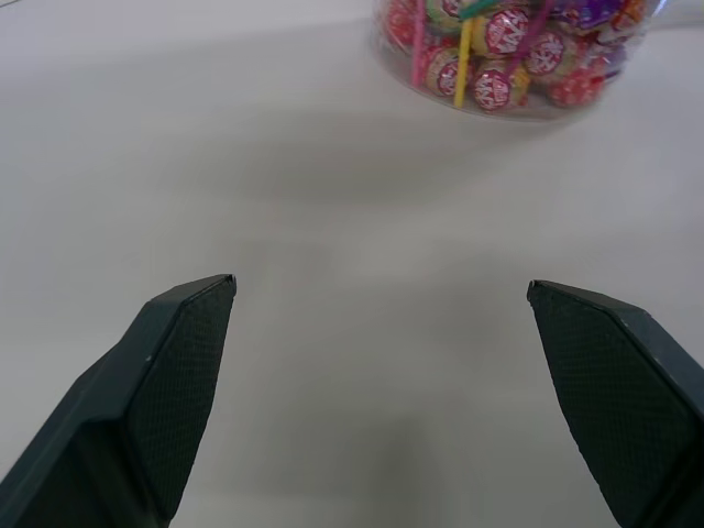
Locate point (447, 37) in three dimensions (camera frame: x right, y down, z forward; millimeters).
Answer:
(43, -103, 194)

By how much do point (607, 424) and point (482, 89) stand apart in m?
0.17

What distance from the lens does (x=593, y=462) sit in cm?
7.5

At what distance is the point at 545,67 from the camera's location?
7.35 inches

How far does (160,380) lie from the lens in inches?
2.48

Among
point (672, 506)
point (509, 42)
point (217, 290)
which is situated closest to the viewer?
point (672, 506)

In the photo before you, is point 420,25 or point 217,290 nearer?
point 217,290

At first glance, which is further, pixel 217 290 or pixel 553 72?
pixel 553 72

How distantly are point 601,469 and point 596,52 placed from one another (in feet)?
0.58

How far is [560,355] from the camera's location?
0.09 metres

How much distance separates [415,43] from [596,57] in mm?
80

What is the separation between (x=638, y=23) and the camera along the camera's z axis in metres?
0.17

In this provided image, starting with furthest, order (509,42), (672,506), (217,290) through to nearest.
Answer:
(509,42) > (217,290) > (672,506)

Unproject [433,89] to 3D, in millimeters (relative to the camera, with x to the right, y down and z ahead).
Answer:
(41, -87, 212)

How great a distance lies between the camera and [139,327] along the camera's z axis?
0.07m

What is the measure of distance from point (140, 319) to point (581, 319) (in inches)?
3.07

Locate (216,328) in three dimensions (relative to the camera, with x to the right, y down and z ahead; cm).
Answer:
(-2.8, 1.3, 8.9)

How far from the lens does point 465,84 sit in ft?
0.67

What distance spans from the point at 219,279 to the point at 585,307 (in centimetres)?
7.4

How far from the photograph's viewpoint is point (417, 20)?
19.6 centimetres

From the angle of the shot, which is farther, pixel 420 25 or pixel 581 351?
pixel 420 25

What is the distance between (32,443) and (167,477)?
2.0cm

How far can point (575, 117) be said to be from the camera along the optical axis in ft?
0.73
